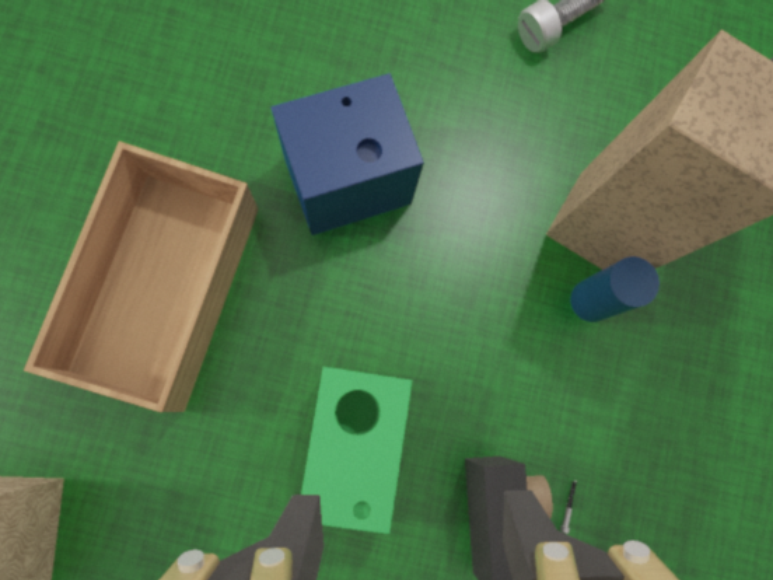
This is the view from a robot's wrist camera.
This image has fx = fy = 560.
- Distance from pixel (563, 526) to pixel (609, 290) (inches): 6.1
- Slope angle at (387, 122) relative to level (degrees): 0
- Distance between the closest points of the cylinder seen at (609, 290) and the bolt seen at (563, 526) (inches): 4.3
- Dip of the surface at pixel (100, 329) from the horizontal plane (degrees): 0
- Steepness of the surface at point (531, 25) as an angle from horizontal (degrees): 88
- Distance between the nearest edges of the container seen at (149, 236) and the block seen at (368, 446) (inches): 3.0
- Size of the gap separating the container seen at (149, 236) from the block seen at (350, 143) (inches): 1.1
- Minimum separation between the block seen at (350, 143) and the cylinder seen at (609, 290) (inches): 5.0
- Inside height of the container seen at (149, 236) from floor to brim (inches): 1.6
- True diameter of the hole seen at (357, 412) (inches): 1.0
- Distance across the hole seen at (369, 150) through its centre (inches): 0.6
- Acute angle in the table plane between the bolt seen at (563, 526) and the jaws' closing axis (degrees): 74
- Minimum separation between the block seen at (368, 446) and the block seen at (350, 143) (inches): 3.6
